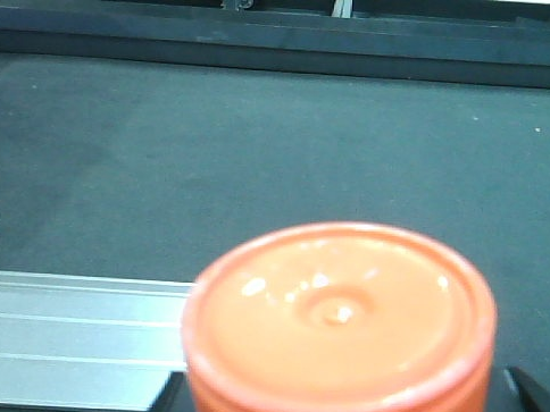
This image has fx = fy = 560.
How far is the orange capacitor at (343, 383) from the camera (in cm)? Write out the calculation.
Physical size ≈ 4.1 cm
Endpoints: (189, 383), (488, 383)
Apparent size = 488 − 189 = 299 px
Depth = focal length × physical size ÷ apparent size = 560 × 4.1 ÷ 299 = 7.7 cm
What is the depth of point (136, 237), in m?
0.569
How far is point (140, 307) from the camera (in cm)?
47.9
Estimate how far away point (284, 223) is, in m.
0.601
